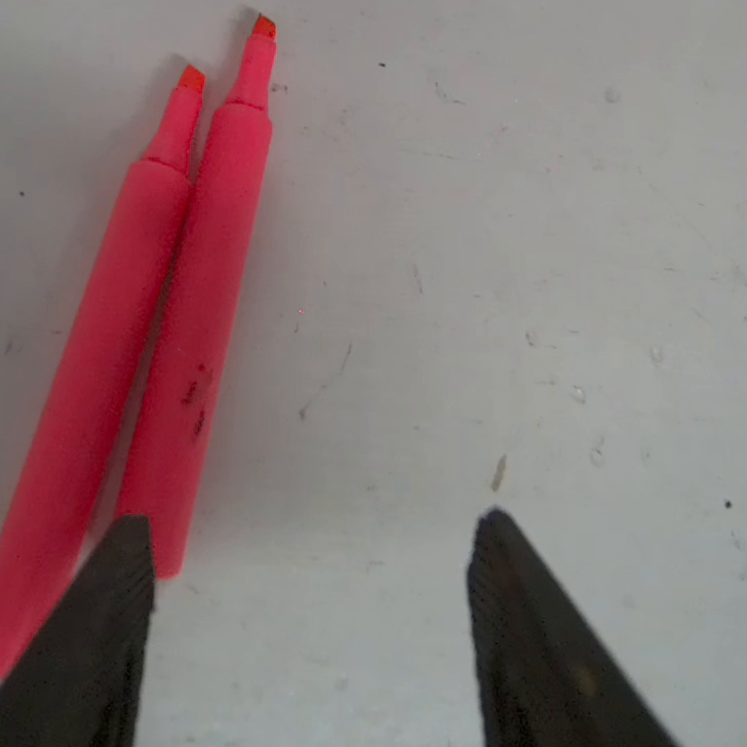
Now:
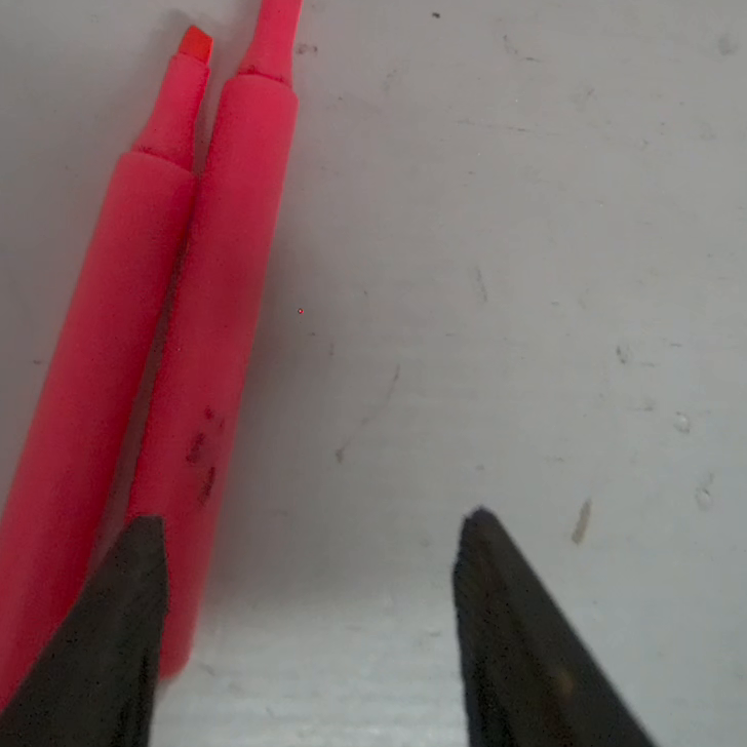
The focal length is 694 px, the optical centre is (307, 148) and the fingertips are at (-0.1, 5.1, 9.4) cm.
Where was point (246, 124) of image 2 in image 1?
[233, 143]
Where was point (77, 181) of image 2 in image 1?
[93, 186]
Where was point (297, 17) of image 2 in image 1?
[272, 62]
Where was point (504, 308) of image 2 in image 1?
[436, 298]
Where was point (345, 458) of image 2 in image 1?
[307, 416]
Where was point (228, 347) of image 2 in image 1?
[215, 320]
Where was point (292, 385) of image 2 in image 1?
[265, 357]
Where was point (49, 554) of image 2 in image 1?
[69, 481]
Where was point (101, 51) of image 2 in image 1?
[114, 84]
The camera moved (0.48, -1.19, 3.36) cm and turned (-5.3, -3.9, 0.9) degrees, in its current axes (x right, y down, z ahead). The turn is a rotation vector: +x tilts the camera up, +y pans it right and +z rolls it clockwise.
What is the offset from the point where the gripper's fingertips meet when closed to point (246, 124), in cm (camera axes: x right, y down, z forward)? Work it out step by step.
Same point in image 1: (233, 143)
Lens distortion: small
Corrected for the turn = (233, 143) rotated by (5.3, 3.9, -0.9) degrees = (280, 80)
Shift in y = 80 - 124 = -44 px
Pixels from centre = 80 - 148 = -68 px
Depth = (focal length × move down - pixels from centre × move ahead) / shift = (694 × (-1.19) - (-68) × 3.36) / (-44) = (-825.86 - (-228.48)) / (-44) = -597.38 / (-44) = 13.6 cm
Right of the camera = (x - centre x) × depth / focal length = (246 - 307) × 13.6 / 694 = -1.2 cm
Down from the camera = (y - centre y) × depth / focal length = (124 - 148) × 13.6 / 694 = -0.5 cm
From the fingertips = (right, down, depth) - fingertips = (-1.2, -0.5, 13.6) - (-0.1, 5.1, 9.4) = (-1.1, -5.6, 4.2) cm
Between the fingers? no
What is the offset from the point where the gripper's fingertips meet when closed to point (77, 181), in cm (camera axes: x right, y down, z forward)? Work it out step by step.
Same point in image 1: (93, 186)
Lens distortion: small
Corrected for the turn = (93, 186) rotated by (5.3, 3.9, -0.9) degrees = (144, 125)
Shift in x = 144 - 77 = 67 px
Pixels from centre = 144 - 307 = -163 px
Depth = (focal length × move right - pixels from centre × move ahead) / shift = (694 × 0.48 - (-163) × 3.36) / 67 = (333.12 - (-547.68)) / 67 = 880.8 / 67 = 13.1 cm
Right of the camera = (x - centre x) × depth / focal length = (77 - 307) × 13.1 / 694 = -4.3 cm
Down from the camera = (y - centre y) × depth / focal length = (181 - 148) × 13.1 / 694 = 0.6 cm
From the fingertips = (right, down, depth) - fingertips = (-4.3, 0.6, 13.1) - (-0.1, 5.1, 9.4) = (-4.2, -4.5, 3.7) cm
Between the fingers? no
